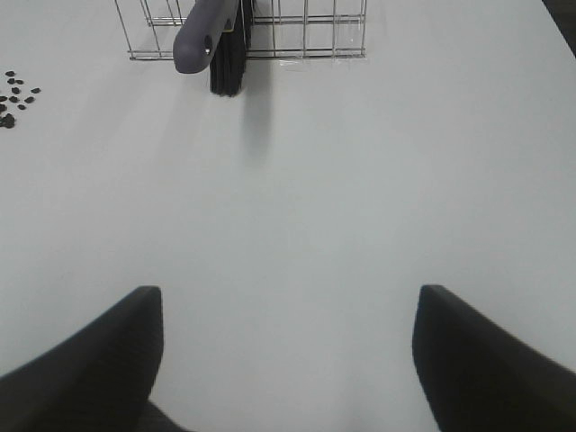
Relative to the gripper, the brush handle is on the left.
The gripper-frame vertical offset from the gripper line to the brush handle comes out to 8.0 cm up.
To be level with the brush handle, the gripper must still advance 31.6 cm.
